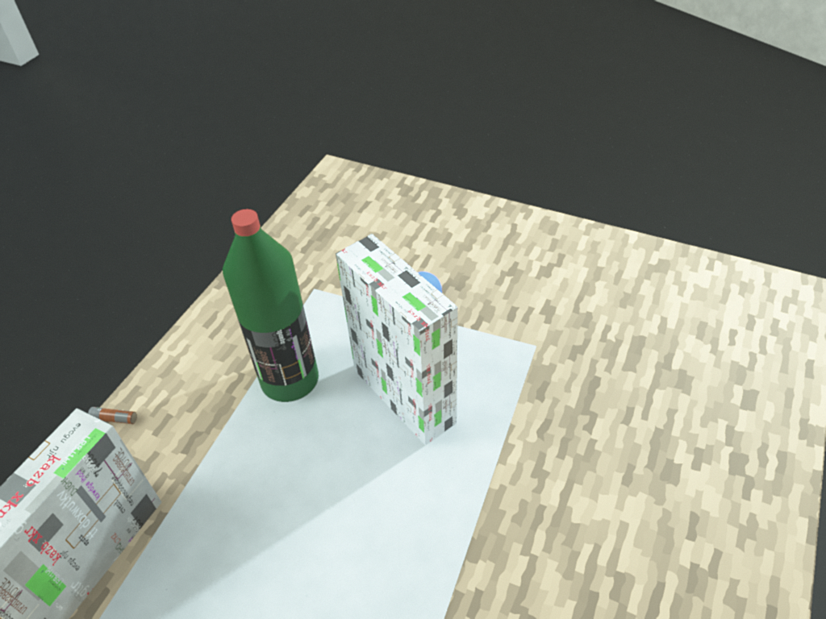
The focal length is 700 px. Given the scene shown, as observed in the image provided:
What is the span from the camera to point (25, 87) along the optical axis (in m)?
3.214

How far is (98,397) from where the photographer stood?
2.009 metres

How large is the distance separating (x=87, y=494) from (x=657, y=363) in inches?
30.76

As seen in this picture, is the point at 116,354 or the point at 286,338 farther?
the point at 116,354

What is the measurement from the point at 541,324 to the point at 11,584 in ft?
2.523

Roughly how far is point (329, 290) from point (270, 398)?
0.229 metres

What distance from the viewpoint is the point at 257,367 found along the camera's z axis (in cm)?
98.0

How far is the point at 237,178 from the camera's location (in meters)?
2.684

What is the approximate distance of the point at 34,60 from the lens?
11.114ft

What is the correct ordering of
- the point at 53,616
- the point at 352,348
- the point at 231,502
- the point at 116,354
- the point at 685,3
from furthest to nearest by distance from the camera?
the point at 685,3, the point at 116,354, the point at 352,348, the point at 231,502, the point at 53,616

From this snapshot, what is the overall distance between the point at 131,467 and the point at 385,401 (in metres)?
0.346

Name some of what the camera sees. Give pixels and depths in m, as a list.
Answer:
- box (401, 336): 0.838 m

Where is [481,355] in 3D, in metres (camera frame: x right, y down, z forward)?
(0.104, 0.069, 1.067)

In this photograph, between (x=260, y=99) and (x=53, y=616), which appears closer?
(x=53, y=616)

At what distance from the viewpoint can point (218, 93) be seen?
3.113 metres

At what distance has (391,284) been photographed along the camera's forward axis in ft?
2.744

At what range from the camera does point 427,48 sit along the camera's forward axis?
10.853 feet

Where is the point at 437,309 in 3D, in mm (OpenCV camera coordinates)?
(28, 0, 807)
